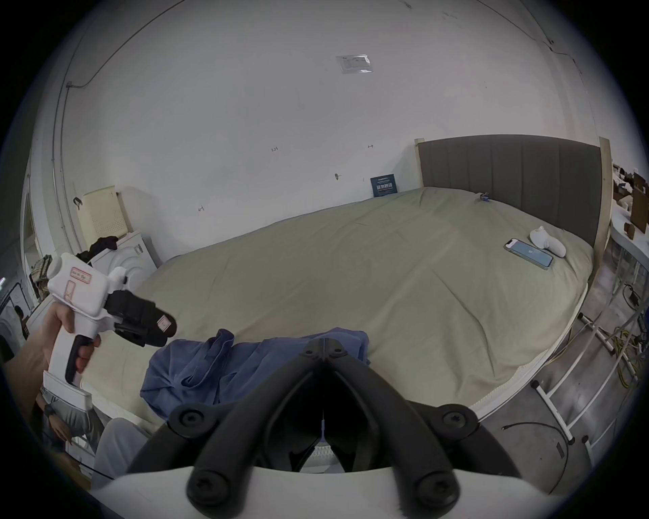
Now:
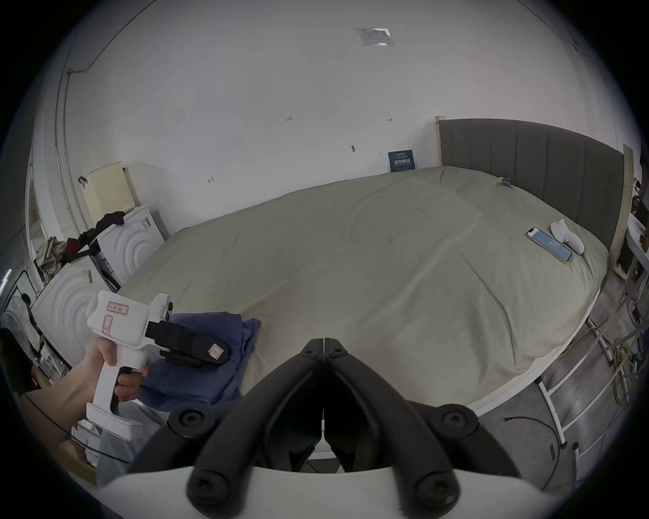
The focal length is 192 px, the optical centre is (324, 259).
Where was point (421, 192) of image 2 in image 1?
[401, 215]
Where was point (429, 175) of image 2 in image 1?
[409, 198]
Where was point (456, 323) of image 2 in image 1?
[430, 340]
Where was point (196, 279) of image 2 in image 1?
[188, 306]
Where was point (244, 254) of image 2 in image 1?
[232, 283]
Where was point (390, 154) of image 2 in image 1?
[373, 180]
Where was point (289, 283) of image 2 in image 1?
[274, 311]
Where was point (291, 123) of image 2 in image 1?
[277, 153]
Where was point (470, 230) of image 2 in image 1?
[446, 249]
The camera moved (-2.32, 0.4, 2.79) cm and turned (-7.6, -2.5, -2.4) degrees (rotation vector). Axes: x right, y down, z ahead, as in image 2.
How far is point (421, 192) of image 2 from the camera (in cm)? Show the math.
Match in image 1: (401, 215)
Lens distortion: too large to triangulate
Estimated depth ≈ 62.8 cm
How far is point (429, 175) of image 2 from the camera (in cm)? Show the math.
Match in image 1: (409, 198)
Lens distortion: too large to triangulate
Estimated depth ≈ 79.1 cm
